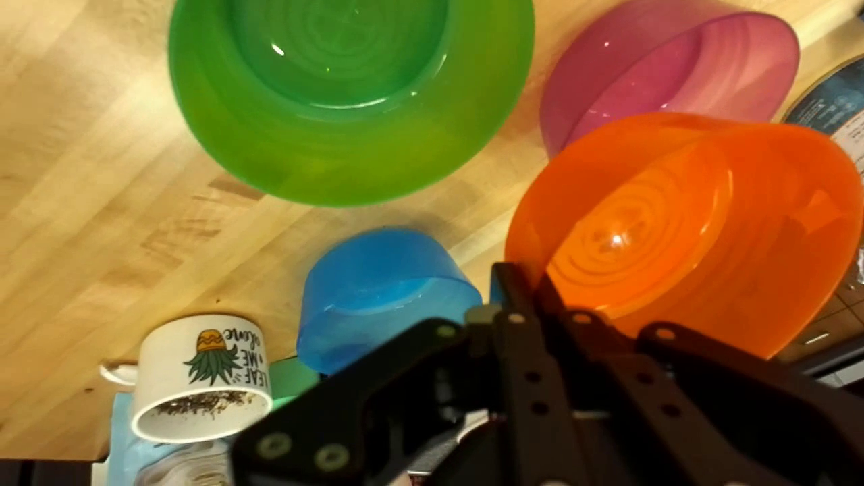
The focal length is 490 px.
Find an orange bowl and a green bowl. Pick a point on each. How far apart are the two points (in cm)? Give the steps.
Orange bowl: pixel (649, 223), depth ≈ 20.6 cm
Green bowl: pixel (351, 158), depth ≈ 22.0 cm
Offset in the image plane ≈ 12.9 cm
Depth offset = 22.0 - 20.6 = 1.4 cm
Distance = √(offset in the image plane² + depth offset²) = √(12.9² + 1.4²) = 13.0 cm
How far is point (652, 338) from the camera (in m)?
0.12
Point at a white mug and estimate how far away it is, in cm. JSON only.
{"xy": [202, 385], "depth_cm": 29.0}
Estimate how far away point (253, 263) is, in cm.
29.7
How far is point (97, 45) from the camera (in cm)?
17.7
